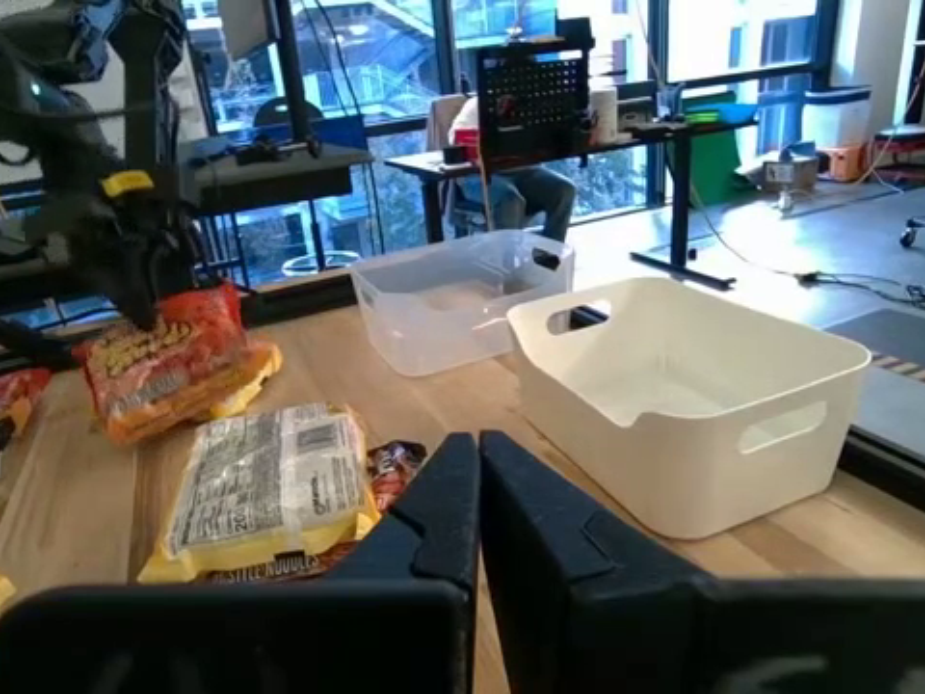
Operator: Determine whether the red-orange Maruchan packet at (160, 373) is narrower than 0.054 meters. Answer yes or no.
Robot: No
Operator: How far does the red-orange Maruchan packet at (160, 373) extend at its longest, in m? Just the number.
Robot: 0.123
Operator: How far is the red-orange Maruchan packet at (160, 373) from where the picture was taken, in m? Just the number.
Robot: 0.493
